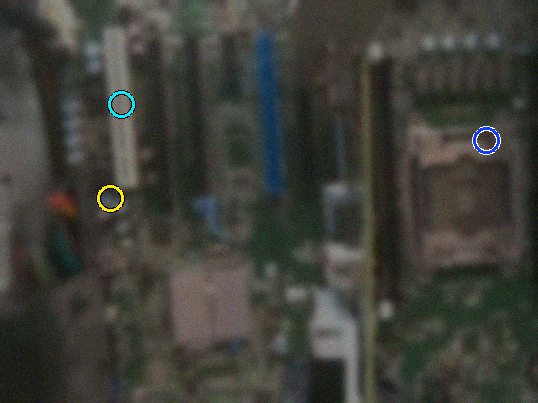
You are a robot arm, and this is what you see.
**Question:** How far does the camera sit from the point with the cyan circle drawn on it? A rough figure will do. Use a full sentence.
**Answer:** In camera coordinates, the point with the cyan circle drawn on it has a depth of 12 in.

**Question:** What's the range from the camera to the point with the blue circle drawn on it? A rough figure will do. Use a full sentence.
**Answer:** From the lens, the point with the blue circle drawn on it is about 13 in away.

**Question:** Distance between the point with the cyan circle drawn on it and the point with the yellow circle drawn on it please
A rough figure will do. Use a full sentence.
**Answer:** Straight-line distance, the point with the cyan circle drawn on it to the point with the yellow circle drawn on it: 2 in.

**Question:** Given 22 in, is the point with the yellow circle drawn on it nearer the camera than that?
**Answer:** Yes

